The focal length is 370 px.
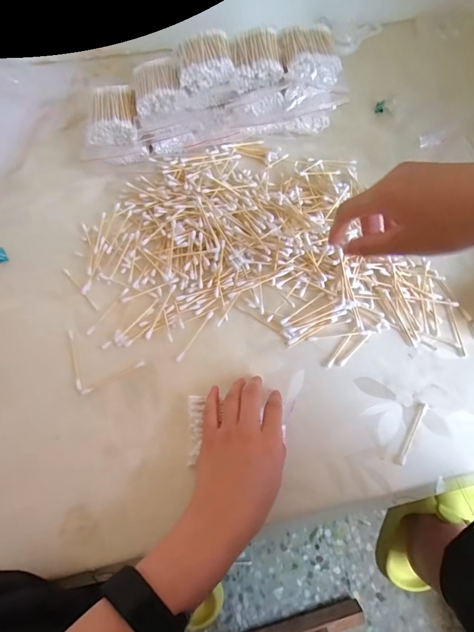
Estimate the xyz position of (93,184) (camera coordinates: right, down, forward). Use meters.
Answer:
(-0.185, -0.169, 0.477)

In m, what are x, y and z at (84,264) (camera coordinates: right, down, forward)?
(-0.178, -0.061, 0.432)

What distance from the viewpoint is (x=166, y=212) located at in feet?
1.458

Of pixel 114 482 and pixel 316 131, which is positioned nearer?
pixel 114 482

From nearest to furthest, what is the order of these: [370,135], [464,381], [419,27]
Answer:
1. [464,381]
2. [370,135]
3. [419,27]

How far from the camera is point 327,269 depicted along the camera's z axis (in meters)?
0.426

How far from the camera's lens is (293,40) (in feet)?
1.435

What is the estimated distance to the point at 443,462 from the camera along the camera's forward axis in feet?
1.178

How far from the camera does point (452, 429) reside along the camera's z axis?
1.217 ft

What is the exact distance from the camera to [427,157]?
487 millimetres

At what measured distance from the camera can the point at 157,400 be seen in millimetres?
375

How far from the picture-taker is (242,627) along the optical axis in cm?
62.5

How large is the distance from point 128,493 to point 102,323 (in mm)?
175

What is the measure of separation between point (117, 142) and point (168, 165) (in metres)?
0.069

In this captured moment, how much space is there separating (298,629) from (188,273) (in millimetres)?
610

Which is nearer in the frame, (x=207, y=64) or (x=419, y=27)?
(x=207, y=64)

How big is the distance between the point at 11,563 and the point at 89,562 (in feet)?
0.213

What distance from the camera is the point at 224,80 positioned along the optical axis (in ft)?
1.407

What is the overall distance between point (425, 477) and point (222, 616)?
0.495 m

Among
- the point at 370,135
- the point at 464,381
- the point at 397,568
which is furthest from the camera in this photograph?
the point at 370,135

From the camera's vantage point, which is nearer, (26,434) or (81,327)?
(26,434)

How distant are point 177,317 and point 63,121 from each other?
1.148 ft

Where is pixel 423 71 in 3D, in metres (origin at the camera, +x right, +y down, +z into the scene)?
(0.289, -0.379, 0.573)
